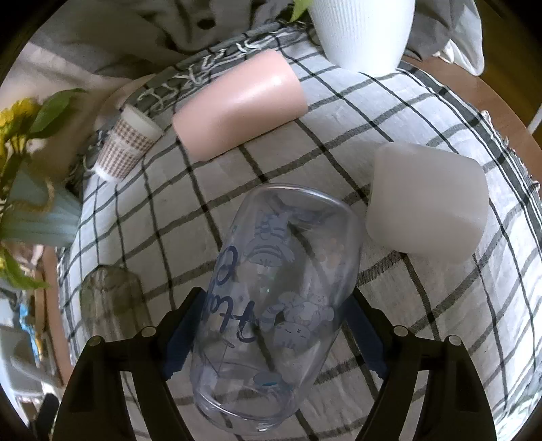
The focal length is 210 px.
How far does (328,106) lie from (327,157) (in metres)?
0.068

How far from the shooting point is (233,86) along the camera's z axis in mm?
132

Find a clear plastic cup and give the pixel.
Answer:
[271,305]

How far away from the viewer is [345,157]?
0.158 meters

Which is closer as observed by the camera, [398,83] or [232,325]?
[232,325]

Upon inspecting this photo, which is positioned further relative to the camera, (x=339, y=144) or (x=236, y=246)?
(x=339, y=144)

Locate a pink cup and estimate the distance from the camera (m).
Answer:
(236, 105), 0.141 m

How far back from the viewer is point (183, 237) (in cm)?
17.1

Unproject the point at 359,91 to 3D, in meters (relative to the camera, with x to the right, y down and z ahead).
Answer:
(0.094, -0.156, 0.177)

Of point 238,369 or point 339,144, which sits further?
point 339,144

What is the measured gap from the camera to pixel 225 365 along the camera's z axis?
0.067 metres

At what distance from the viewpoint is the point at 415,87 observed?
0.532 ft

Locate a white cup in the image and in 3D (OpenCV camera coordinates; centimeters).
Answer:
(426,207), at (7.4, -1.2, 8.0)

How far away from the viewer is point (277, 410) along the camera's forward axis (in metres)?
0.063

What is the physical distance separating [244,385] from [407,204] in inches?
4.22

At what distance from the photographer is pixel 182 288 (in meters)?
0.157

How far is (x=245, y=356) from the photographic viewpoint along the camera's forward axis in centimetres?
6.7

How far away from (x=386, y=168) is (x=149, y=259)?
20.4 cm

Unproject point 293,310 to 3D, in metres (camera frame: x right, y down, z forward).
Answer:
(0.007, 0.027, 0.070)

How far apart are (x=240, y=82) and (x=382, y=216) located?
140 mm
